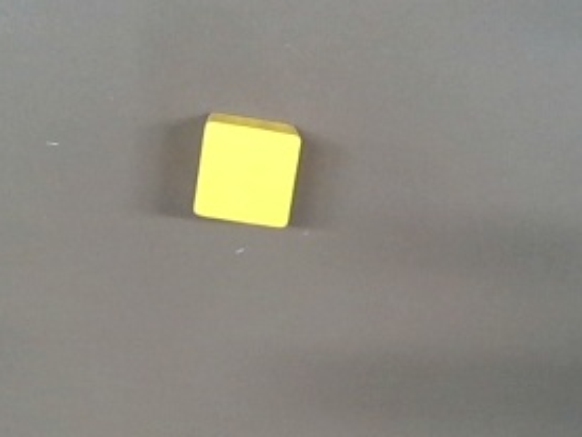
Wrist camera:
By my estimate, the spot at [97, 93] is 45.0 cm from the camera.
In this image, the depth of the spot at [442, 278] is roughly 48.6 cm.
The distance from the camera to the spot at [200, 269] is 47.6 cm.
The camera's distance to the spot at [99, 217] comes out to 46.5 cm.
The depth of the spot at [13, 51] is 44.3 cm.
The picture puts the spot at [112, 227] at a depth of 46.7 cm.
